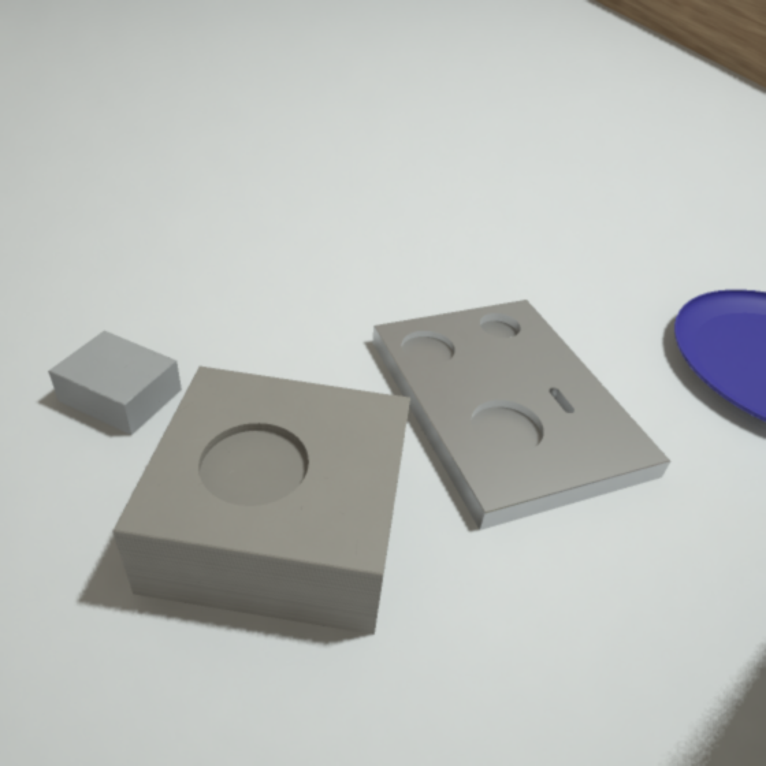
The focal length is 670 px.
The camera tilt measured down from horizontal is 42°.
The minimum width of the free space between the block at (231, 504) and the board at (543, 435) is 2 centimeters.
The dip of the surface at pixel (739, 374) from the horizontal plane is 0°.
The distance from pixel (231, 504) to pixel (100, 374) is 12 centimeters.
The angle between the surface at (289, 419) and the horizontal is 0°.
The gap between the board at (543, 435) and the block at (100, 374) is 11 centimeters.
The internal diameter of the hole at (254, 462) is 4 centimeters.
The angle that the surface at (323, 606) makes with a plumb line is 0°.
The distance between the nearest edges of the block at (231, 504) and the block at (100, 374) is 3 centimeters.
